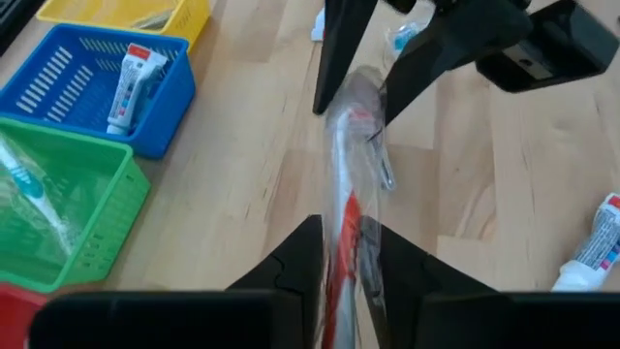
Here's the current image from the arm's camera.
In 3D, how far are the fingertips from the green bin at [95, 182]?

Approximately 279 mm.

In the approach direction, what's the distance between the fingertips and the white tube at [584, 272]?

Approximately 81 mm.

Estimate the left/right move needed to align the gripper with the white tube at [584, 272].

Right 175 mm.

Figure out whether the blue bin at [56, 96] lies left or right of the hand.

Left.

Quick check: fingertips to the blue bin at [56, 96], along the approach axis, how far?

Approximately 233 mm.

